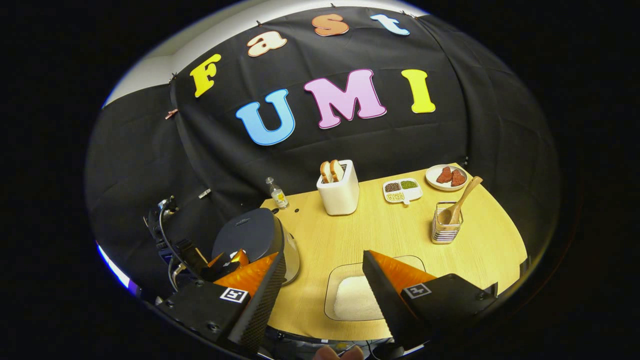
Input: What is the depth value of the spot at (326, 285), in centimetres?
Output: 37 centimetres or so.
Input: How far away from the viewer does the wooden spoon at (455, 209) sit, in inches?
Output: Depth: 12 inches.
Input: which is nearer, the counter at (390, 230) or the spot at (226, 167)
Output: The nearer one is the counter at (390, 230).
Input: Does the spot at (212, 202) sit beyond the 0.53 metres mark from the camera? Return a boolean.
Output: True
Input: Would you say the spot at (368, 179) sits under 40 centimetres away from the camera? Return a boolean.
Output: False
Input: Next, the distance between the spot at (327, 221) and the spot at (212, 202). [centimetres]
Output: Somewhere around 83 centimetres.
